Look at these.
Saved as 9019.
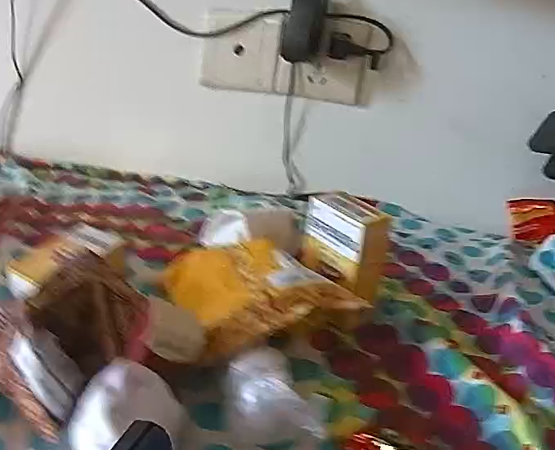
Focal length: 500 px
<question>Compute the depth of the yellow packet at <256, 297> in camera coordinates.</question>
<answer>29.4 cm.</answer>
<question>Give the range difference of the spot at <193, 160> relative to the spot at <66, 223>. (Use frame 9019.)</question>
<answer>10.2 cm.</answer>
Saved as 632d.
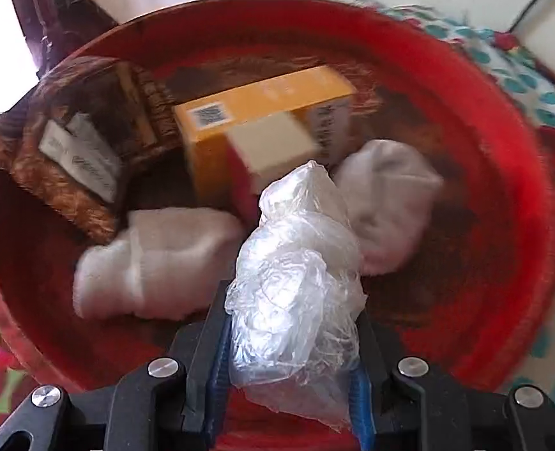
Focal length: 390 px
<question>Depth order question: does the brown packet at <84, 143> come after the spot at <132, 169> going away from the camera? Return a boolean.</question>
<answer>False</answer>
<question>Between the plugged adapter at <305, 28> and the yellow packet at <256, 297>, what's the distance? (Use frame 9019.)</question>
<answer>27.4 cm.</answer>
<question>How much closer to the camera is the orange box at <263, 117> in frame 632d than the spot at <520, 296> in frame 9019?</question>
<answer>21.4 cm.</answer>
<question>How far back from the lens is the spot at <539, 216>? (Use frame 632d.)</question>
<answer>17.6 cm.</answer>
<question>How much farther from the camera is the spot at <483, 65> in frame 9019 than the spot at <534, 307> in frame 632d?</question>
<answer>33.4 cm.</answer>
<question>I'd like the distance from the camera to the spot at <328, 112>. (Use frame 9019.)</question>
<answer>52.7 cm.</answer>
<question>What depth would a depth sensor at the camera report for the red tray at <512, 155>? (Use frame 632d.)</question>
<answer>21.4 cm.</answer>
